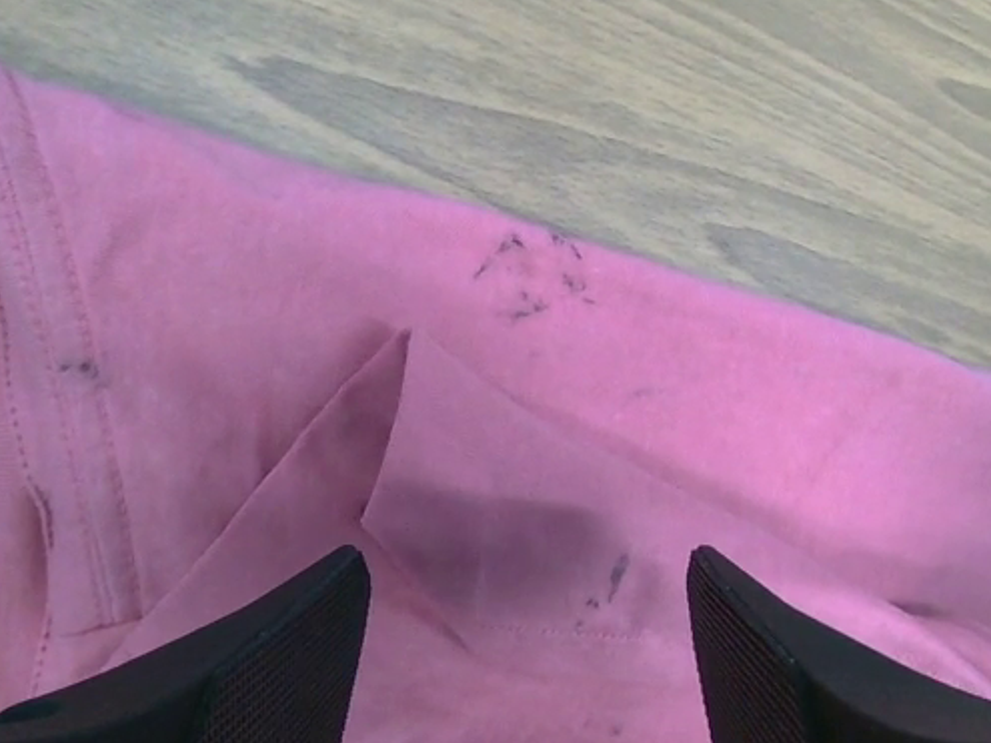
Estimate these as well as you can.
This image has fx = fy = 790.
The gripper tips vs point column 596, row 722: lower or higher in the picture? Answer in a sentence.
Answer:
The gripper tips are higher in the picture.
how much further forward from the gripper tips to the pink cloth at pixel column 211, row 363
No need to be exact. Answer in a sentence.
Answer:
Projected onto the approach axis, the distance from the fingertips to the pink cloth at pixel column 211, row 363 comes to 40 mm.
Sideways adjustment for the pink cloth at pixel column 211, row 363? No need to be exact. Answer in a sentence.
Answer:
Measured sideways from the fingers, the position of the pink cloth at pixel column 211, row 363 is 67 mm to the left.
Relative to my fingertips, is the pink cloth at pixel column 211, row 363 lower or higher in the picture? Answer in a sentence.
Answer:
In the picture, the pink cloth at pixel column 211, row 363 appears higher than the fingertips.
